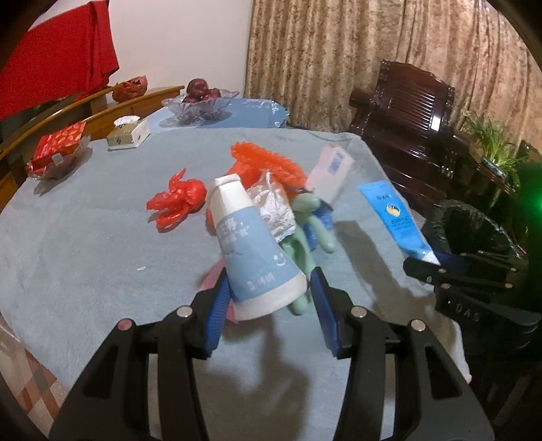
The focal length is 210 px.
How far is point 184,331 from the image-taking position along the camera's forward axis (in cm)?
6.6

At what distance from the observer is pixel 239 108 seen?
2.524 feet

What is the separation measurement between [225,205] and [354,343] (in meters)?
0.10

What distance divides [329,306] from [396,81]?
2.00 metres

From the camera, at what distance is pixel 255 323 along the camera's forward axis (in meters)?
0.17

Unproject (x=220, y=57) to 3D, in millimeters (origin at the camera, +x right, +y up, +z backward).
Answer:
(-571, 1798, -1686)

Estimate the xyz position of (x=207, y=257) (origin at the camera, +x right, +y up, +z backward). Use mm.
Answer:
(-74, -40, -227)

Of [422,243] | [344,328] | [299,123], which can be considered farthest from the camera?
[299,123]

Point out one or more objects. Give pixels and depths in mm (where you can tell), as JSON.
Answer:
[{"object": "crumpled red plastic bag", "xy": [178, 202], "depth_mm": 256}, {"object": "pale blue-and-white tube", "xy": [252, 248], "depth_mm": 110}, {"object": "blue-grey tablecloth", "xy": [85, 254]}]

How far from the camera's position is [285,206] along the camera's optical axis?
16.5 centimetres

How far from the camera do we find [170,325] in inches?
2.57

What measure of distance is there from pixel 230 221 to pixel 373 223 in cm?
24.2

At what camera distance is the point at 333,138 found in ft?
1.58

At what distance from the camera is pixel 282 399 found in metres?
0.12

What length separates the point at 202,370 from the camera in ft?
0.45

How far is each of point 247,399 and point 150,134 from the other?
67.4cm

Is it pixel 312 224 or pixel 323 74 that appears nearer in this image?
pixel 312 224

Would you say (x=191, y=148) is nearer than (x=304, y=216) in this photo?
No
